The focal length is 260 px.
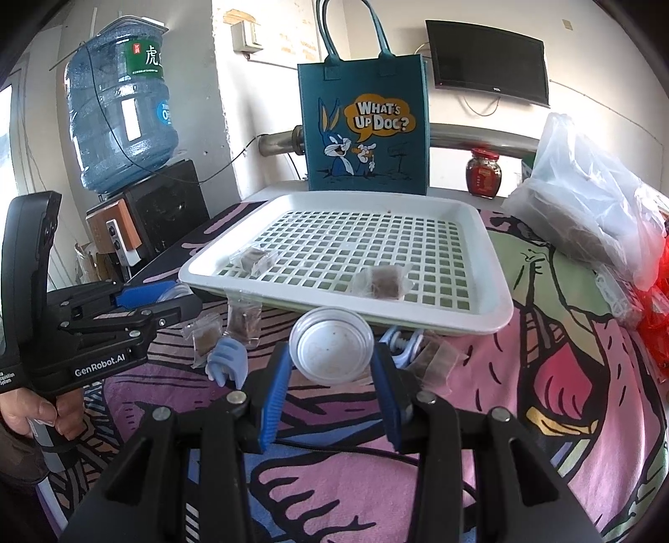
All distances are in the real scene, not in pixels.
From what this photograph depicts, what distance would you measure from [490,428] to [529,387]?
12.1cm

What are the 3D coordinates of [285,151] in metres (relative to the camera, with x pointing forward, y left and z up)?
(0.597, 0.119, 0.339)

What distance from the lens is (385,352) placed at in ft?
0.362

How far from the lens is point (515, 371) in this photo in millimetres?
146

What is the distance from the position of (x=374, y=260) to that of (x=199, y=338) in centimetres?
18.4

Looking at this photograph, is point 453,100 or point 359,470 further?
point 453,100

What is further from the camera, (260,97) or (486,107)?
(486,107)

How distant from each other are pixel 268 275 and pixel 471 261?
8.50 inches

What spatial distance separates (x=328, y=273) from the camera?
0.254 meters

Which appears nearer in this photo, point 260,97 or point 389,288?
point 389,288

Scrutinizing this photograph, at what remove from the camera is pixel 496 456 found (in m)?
0.047

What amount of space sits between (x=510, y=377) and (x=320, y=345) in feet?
0.466

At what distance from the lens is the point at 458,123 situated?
3.850 ft

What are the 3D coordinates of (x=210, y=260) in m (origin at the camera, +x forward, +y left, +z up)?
(0.277, 0.141, 0.026)

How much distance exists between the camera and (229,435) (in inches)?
2.35

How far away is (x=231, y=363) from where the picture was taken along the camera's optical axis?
14.5cm

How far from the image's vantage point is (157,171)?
42.8cm

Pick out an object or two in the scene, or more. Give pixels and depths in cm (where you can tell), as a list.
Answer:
- water bottle (121,109)
- clear round plastic cup (332,352)
- black speaker (163,213): 44.2 cm
- tray (497,311): 15.4 cm
